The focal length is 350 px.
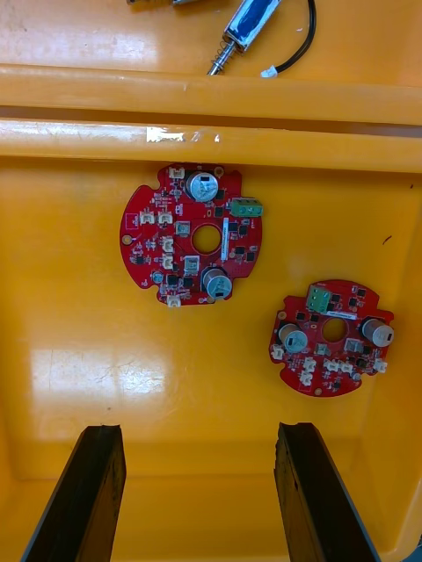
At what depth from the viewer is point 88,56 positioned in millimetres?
190

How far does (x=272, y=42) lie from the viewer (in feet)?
0.628

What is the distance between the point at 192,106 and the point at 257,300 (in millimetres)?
144

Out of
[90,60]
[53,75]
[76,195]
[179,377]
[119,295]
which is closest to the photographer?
[53,75]

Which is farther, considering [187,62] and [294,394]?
[294,394]

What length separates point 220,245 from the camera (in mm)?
226

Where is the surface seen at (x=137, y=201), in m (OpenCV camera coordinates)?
(-0.039, -0.042, 0.206)

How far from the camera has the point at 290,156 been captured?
15.3 cm

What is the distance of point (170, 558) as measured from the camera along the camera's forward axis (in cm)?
25.5

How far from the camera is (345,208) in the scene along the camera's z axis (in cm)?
22.8

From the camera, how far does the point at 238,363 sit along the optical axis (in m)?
0.265

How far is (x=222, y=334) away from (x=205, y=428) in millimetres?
92

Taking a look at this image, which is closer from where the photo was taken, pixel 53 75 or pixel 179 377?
pixel 53 75

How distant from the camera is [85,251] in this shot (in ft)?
0.748

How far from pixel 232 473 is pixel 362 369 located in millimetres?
151

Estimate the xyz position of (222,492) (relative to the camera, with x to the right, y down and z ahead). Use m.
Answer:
(0.017, 0.190, 0.296)

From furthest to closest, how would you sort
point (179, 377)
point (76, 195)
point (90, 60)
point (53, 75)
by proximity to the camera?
point (179, 377)
point (76, 195)
point (90, 60)
point (53, 75)

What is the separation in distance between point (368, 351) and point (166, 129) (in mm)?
212

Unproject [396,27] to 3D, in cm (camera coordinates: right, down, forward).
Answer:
(11.0, -13.8, 19.3)

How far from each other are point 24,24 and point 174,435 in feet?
0.977

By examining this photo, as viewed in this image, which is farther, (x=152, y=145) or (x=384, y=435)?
(x=384, y=435)

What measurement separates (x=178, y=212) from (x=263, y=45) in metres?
0.105

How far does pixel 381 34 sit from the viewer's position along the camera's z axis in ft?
0.635
